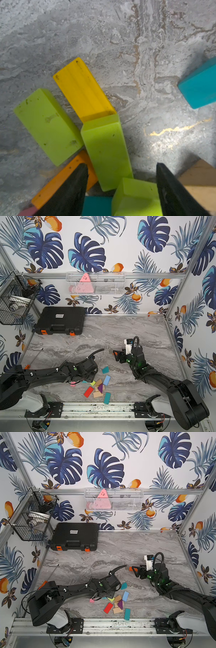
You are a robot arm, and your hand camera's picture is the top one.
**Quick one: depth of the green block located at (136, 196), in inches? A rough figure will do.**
4

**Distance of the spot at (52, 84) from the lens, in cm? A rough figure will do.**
13

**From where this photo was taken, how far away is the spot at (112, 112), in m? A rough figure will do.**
0.11

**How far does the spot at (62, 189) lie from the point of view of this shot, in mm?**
74

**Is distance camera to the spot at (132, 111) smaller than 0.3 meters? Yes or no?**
Yes

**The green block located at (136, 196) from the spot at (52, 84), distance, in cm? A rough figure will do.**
12

